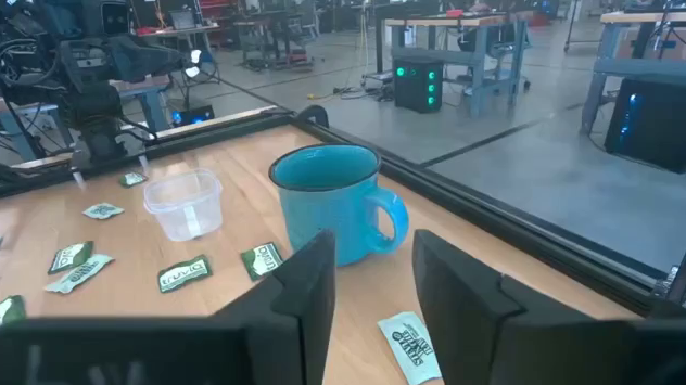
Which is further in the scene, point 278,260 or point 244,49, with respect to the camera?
point 244,49

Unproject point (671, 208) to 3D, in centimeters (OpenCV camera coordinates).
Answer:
(167.8, 8.3, 180.3)

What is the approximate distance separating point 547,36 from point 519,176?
11.484ft

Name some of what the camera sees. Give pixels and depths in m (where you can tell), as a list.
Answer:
- clear square bin (186,204)
- teal mug (325,204): 0.322 m

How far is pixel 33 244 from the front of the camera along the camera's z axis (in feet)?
1.47

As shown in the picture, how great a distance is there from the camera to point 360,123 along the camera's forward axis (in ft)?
11.36

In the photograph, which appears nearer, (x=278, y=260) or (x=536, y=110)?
(x=278, y=260)

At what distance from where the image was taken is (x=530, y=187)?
212.1 centimetres

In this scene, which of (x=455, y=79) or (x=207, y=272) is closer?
(x=207, y=272)

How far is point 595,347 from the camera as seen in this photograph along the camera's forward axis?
3.9cm

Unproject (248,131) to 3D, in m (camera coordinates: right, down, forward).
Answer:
(-0.210, -0.134, 0.777)

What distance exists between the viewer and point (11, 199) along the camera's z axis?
584 mm

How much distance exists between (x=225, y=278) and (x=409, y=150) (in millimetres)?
2553

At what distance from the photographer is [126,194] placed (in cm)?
55.6

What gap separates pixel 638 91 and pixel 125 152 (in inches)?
111.39

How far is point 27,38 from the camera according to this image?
478 millimetres

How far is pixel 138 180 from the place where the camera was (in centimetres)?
60.4

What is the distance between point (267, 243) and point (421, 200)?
20.2 cm
